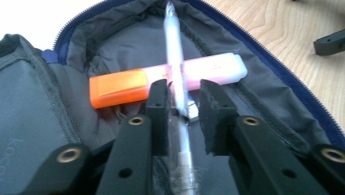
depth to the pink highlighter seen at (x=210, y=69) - 0.135m
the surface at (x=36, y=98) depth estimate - 0.112m
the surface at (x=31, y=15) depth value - 0.195m
